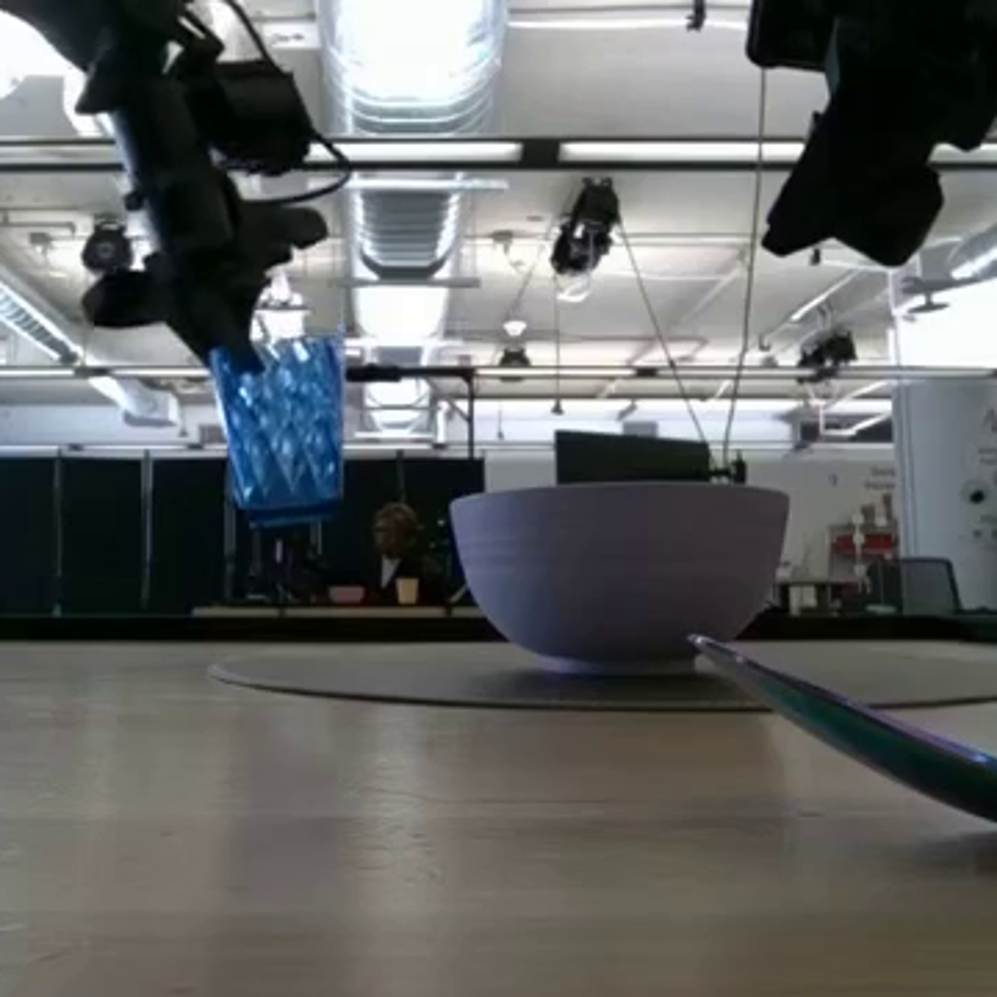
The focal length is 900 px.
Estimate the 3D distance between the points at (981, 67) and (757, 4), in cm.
10.6
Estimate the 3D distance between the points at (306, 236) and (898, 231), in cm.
32.3
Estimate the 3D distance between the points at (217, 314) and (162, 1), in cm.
19.9
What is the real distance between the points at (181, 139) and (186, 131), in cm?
0.8
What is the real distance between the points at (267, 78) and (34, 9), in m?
0.153
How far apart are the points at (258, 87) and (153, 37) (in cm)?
7.5
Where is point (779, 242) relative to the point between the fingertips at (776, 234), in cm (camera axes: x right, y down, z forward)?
0.3, 0.2, 0.5
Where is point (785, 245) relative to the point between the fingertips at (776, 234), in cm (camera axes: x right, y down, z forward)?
0.5, 0.3, 0.4
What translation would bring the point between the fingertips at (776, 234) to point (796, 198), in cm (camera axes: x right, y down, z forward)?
0.3, -1.1, -1.1
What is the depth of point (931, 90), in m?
0.332
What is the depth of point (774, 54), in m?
0.409
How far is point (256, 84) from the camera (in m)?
0.622
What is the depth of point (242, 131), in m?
0.615
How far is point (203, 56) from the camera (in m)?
0.593
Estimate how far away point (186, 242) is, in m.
0.579
